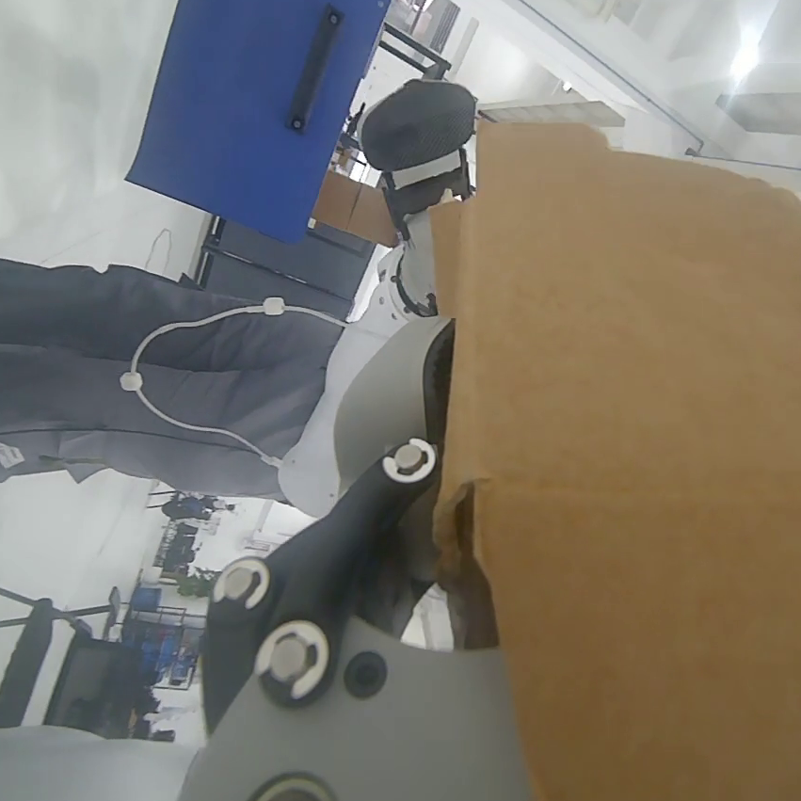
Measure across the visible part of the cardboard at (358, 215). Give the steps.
Physical size ≈ 8.1 cm
Edges: (352, 233), (369, 186)
Size in pixels = √((369 - 352)² + (233 - 186)²) = 50 px
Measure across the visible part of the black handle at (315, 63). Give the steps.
Physical size ≈ 13.9 cm
Edges: (293, 130), (335, 9)
Size in pixels = √((335 - 293)² + (130 - 9)²) = 128 px
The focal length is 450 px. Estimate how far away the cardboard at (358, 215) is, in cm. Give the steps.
Distance = focal length × physical size / size in pixels = 450 × 8.1 / 50 = 72.9 cm
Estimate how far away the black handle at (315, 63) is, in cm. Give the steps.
Distance = focal length × physical size / size in pixels = 450 × 13.9 / 128 = 48.9 cm
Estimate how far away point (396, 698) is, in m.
0.054
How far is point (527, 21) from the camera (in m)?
4.950
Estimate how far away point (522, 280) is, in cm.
9.1
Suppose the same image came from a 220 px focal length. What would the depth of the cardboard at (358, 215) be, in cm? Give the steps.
Distance = focal length × physical size / size in pixels = 220 × 8.1 / 50 = 35.6 cm
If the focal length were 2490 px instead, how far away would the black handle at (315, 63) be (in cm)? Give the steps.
Distance = focal length × physical size / size in pixels = 2490 × 13.9 / 128 = 270.4 cm
